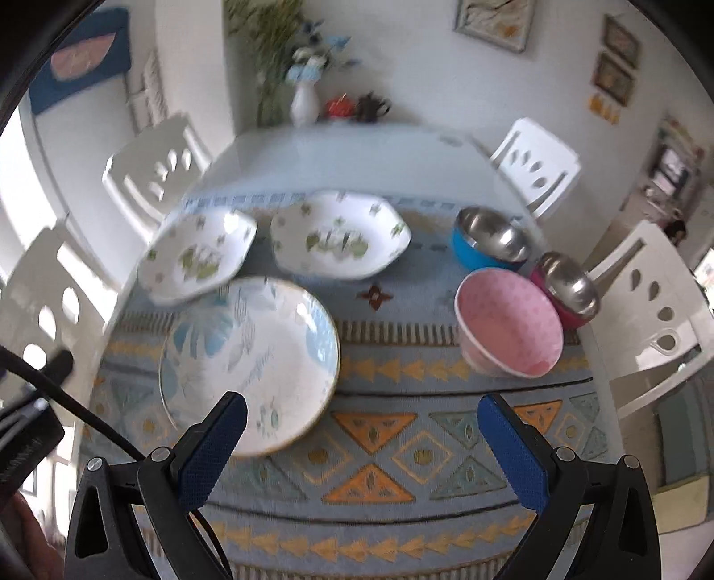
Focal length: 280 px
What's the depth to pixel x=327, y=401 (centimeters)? 22.9 cm, roughly.
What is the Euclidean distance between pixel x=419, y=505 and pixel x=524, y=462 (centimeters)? Looks like 18.9 cm.
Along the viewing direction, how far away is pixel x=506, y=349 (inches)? Roughly 11.9 in.
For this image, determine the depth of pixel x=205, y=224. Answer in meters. Its depth is about 0.378 m.
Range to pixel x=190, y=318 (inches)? It's roughly 10.8 in from the lens.
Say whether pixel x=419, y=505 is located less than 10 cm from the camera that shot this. No.
